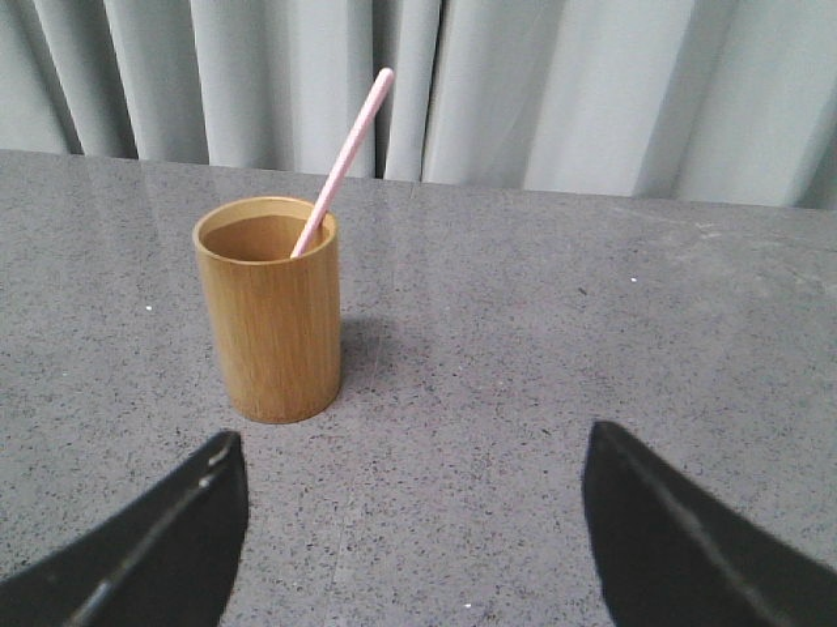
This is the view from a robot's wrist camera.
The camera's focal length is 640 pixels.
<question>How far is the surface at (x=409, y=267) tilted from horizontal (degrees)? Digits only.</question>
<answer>0</answer>
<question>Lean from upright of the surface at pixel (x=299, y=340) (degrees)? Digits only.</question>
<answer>2</answer>
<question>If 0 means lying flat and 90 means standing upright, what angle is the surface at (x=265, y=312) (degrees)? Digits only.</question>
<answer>89</answer>
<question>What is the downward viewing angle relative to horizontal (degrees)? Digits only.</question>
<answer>38</answer>
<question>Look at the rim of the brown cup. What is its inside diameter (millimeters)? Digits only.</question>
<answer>75</answer>
